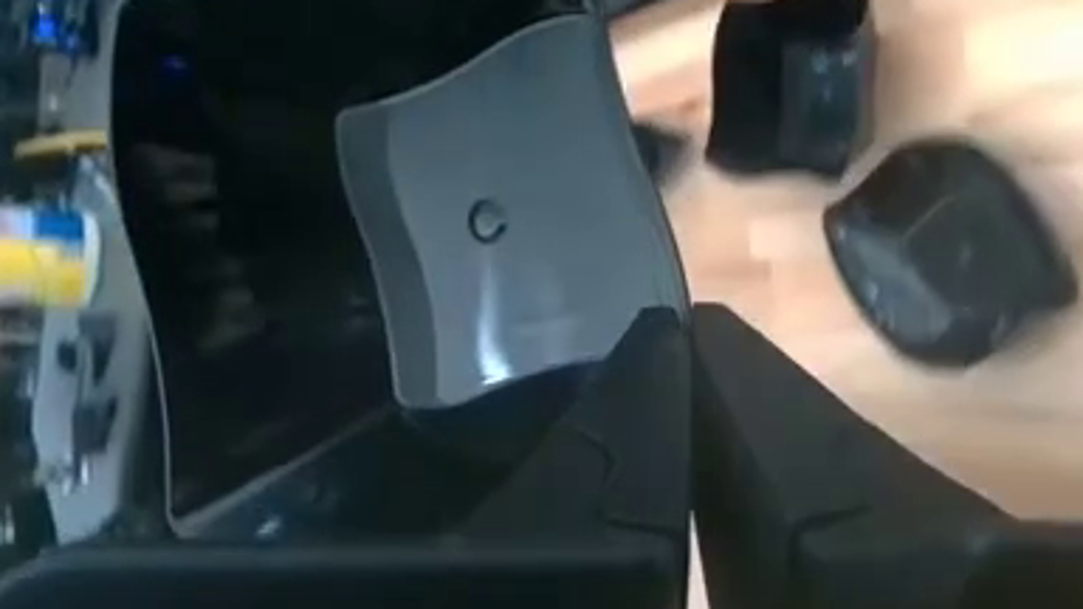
open gripper how much for the small glossy black teardrop dish at (946,249)?
8 centimeters
Range to the small glossy black teardrop dish at (946,249)?
37 centimeters
